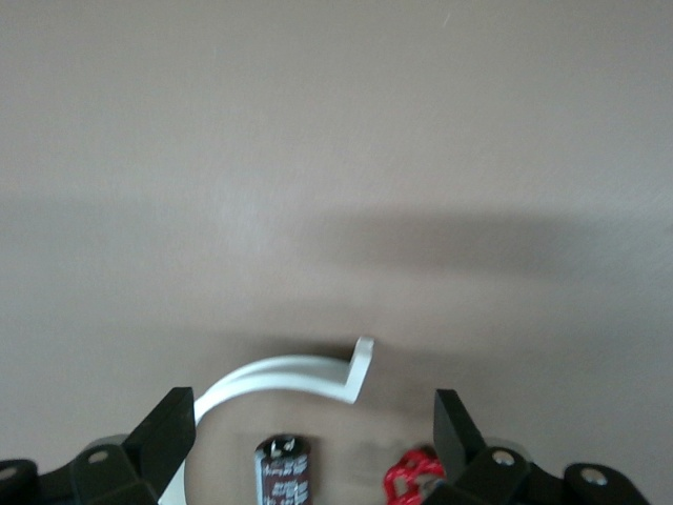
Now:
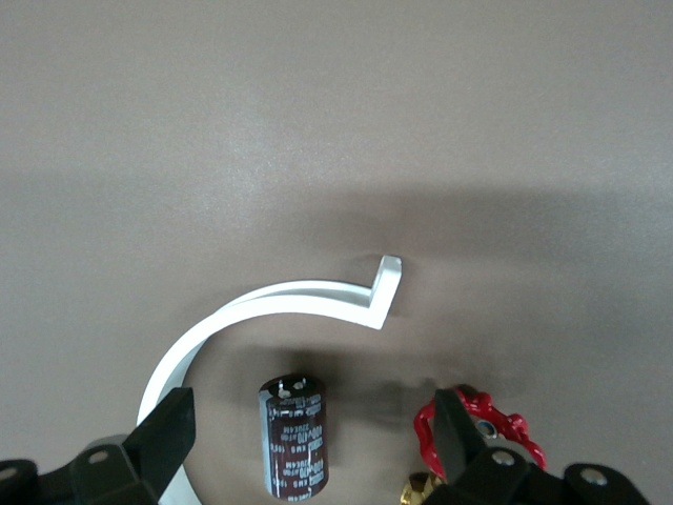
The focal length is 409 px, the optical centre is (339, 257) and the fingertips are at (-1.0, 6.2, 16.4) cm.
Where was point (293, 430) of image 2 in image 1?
[282, 485]
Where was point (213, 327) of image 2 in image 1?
[215, 400]
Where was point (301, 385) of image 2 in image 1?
[290, 446]
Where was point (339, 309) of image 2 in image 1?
[320, 386]
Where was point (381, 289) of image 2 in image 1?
[354, 371]
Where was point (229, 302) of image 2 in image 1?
[228, 374]
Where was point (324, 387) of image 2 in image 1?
[309, 448]
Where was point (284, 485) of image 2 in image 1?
out of view
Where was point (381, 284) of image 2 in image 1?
[354, 367]
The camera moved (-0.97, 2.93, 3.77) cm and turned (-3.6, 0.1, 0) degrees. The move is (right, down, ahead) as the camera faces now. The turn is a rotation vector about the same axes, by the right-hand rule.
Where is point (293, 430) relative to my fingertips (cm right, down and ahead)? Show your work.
In image 1: (282, 485)
Lens distortion: small, but there's too little parallax to triangulate reliably
Estimated depth ≈ 17.2 cm
Right of the camera = (x − centre x) × depth ÷ focal length = (293 − 339) × 17.2 ÷ 409 = -1.9 cm
Down from the camera = (y − centre y) × depth ÷ focal length = (430 − 257) × 17.2 ÷ 409 = 7.3 cm
From the fingertips = (right, down, depth) − fingertips = (-1.9, 7.3, 17.2) − (-1.0, 6.2, 16.4) = (-0.9, 1.1, 0.8) cm
Between the fingers? maybe
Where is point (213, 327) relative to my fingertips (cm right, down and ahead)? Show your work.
In image 1: (215, 400)
Lens distortion: small
Without the rotation = (215, 400) rotated by (3.6, -0.1, 0) degrees = (217, 372)
Parallax in y = 372 − 327 = 45 px
Pixels from centre = 372 − 257 = 115 px
Depth = (focal length × move down − pixels from centre × move ahead) ÷ parallax = (409 × 2.93 − 115 × 3.77) ÷ 45 = (1198.37 − 433.55) ÷ 45 = 764.82 ÷ 45 = 17.0 cm
Right of the camera = (x − centre x) × depth ÷ focal length = (213 − 339) × 17.0 ÷ 409 = -5.2 cm
Down from the camera = (y − centre y) × depth ÷ focal length = (327 − 257) × 17.0 ÷ 409 = 2.9 cm
From the fingertips = (right, down, depth) − fingertips = (-5.2, 2.9, 17.0) − (-1.0, 6.2, 16.4) = (-4.2, -3.3, 0.6) cm
Between the fingers? no
